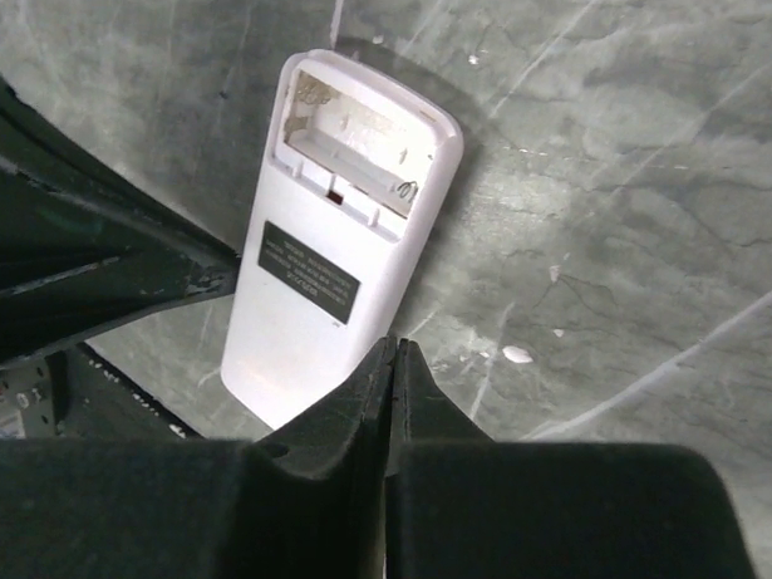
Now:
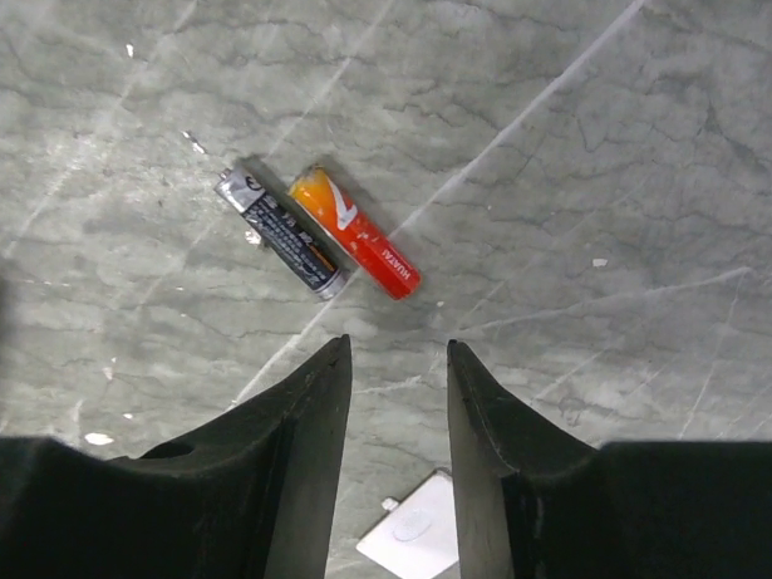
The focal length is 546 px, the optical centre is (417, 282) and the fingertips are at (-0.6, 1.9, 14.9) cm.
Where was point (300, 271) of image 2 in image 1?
out of view
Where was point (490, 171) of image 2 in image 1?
out of view
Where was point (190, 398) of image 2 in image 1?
[642, 324]
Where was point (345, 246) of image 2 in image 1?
out of view
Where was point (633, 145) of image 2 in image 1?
out of view
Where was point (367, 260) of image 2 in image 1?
out of view
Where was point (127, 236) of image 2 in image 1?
[634, 91]
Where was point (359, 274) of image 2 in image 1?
out of view
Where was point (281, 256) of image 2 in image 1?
out of view
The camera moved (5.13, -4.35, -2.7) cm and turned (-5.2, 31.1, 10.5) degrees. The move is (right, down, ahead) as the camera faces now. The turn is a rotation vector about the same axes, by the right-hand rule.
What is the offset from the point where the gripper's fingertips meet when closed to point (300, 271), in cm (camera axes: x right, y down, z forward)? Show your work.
Same point in image 1: out of view, so can't triangulate
Depth by eye ≈ 14.7 cm
Right of the camera = (x - centre x) × depth / focal length = (300 - 417) × 14.7 / 546 = -3.1 cm
Down from the camera = (y - centre y) × depth / focal length = (271 - 282) × 14.7 / 546 = -0.3 cm
Offset = (right, down, depth) - fingertips = (-3.1, -0.3, 14.7) - (-0.6, 1.9, 14.9) = (-2.5, -2.2, -0.2) cm
Between the fingers? maybe
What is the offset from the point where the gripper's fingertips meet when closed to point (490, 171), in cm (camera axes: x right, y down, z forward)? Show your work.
Same point in image 1: out of view, so can't triangulate
Depth by eye ≈ 14.6 cm
Right of the camera = (x - centre x) × depth / focal length = (490 - 417) × 14.6 / 546 = 2.0 cm
Down from the camera = (y - centre y) × depth / focal length = (171 - 282) × 14.6 / 546 = -3.0 cm
Offset = (right, down, depth) - fingertips = (2.0, -3.0, 14.6) - (-0.6, 1.9, 14.9) = (2.6, -4.9, -0.3) cm
Between the fingers? no
